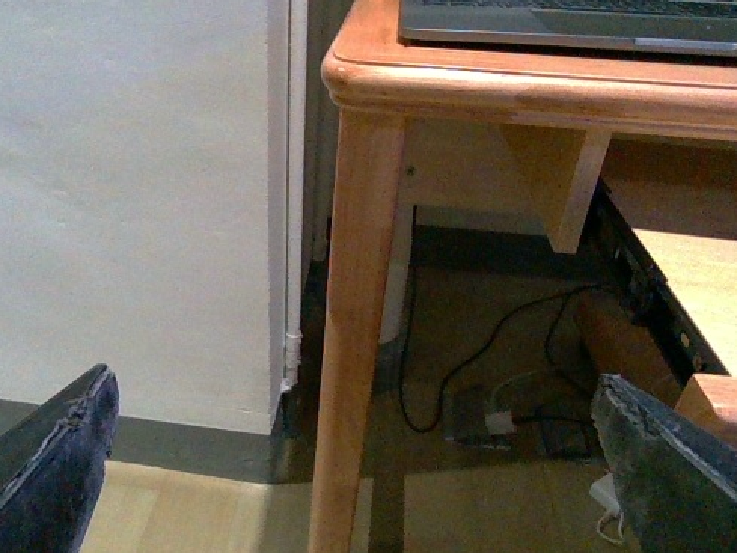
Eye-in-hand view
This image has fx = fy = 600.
Would the hand remain short of the desk leg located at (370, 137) following a 50 cm forward move along its axis? no
is the desk leg more right than the gripper fingers yes
